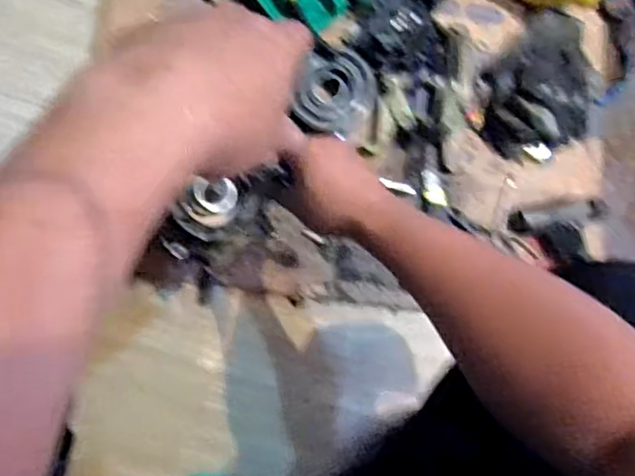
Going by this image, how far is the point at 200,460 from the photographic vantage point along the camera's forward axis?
723mm

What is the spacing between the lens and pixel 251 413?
73.8 cm

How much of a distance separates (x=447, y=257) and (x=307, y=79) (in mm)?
389

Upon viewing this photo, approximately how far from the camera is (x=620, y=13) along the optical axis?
88.4 centimetres

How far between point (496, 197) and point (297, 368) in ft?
1.095

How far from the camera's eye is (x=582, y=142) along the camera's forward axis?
2.853 feet

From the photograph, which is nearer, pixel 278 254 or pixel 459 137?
pixel 278 254

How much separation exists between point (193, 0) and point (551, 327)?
57.5 centimetres

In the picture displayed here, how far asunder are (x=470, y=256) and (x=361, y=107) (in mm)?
364

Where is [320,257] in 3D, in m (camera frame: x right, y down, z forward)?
(0.000, 0.021, 0.756)

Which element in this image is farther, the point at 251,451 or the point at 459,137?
the point at 459,137

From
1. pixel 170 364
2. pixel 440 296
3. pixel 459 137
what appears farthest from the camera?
pixel 459 137

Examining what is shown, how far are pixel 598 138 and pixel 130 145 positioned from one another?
81.6cm

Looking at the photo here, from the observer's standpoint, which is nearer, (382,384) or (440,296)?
(440,296)

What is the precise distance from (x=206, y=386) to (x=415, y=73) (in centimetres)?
46.9

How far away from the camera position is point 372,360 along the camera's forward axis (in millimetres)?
771

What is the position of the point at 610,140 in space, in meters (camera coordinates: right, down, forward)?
(0.396, -0.138, 0.878)

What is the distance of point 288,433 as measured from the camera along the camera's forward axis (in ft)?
2.436

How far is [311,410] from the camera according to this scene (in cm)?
75.2

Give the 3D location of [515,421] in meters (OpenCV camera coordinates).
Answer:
(0.118, 0.110, 0.408)

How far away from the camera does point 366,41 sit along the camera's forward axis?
30.15 inches

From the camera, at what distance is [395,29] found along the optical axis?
0.725 metres

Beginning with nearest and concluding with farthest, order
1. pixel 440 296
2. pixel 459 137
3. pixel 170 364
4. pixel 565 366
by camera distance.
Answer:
pixel 565 366
pixel 440 296
pixel 170 364
pixel 459 137
